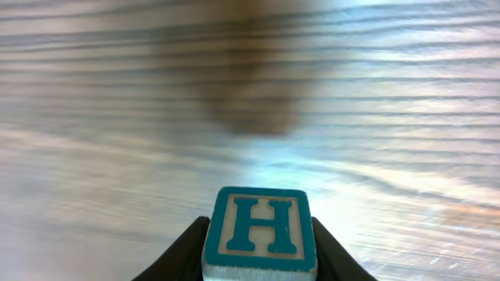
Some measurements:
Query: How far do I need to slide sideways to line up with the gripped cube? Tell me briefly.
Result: For the gripped cube: 3 millimetres to the right.
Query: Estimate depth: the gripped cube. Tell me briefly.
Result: Estimated at 70 millimetres.
